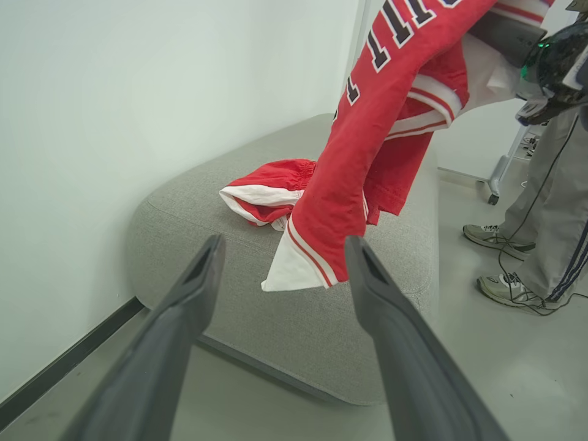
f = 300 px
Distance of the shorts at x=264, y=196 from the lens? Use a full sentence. The shorts at x=264, y=196 sits 45.2 centimeters from the camera.
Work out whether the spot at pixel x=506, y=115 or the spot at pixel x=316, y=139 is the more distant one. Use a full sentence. Between the spot at pixel x=506, y=115 and the spot at pixel x=316, y=139, the one lying at greater depth is the spot at pixel x=506, y=115.
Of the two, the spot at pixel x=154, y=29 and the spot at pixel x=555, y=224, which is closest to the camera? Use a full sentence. In the depth comparison of the spot at pixel x=154, y=29 and the spot at pixel x=555, y=224, the closer one is the spot at pixel x=154, y=29.
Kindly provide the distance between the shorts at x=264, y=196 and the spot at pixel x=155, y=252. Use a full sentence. The distance separating the shorts at x=264, y=196 and the spot at pixel x=155, y=252 is roughly 23.3 centimeters.
